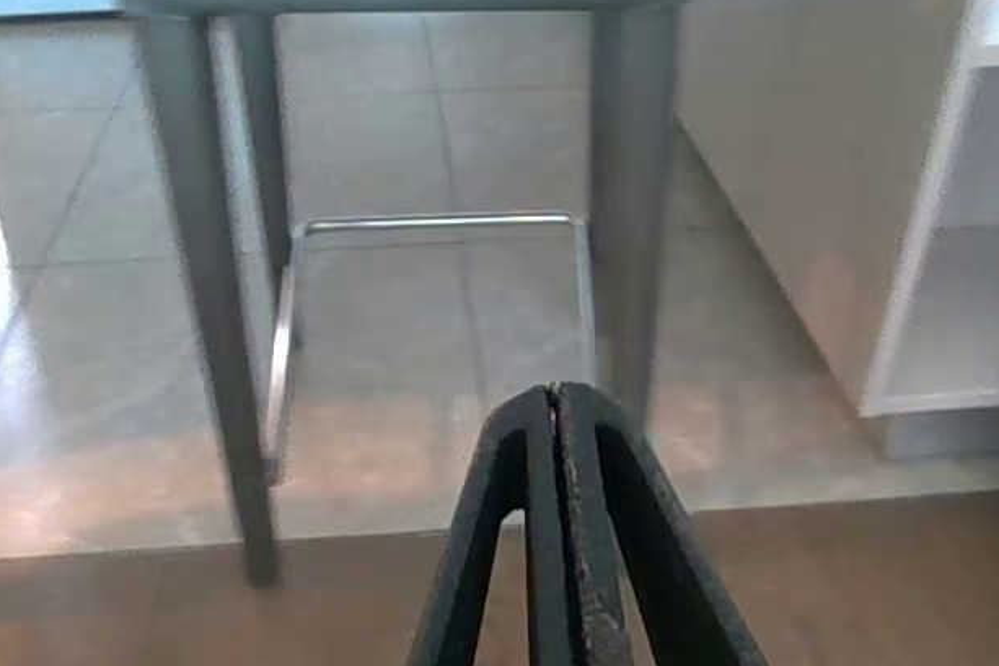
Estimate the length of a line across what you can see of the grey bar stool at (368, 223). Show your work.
Physical size: about 36.1 cm
Edges: (175, 223), (664, 223)
Size in pixels = 664 - 175 = 489 px
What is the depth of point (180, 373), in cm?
127.5
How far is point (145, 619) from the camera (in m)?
0.973
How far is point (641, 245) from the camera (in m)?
0.788
